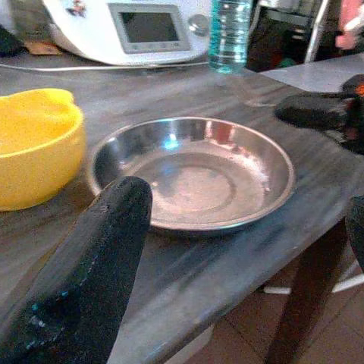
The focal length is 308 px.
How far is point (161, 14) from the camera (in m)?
0.538
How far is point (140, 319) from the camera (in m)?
0.169
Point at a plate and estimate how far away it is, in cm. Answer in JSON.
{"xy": [192, 172], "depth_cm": 27.9}
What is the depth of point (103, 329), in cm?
6.8
